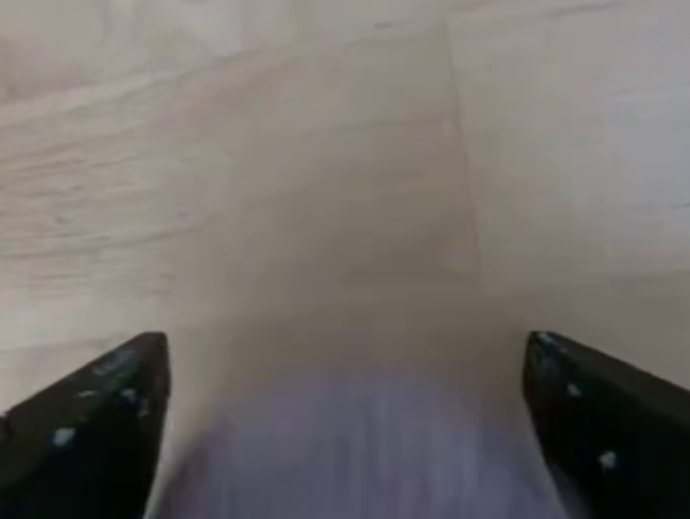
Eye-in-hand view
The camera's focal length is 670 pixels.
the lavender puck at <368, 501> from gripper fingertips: 2.7cm.
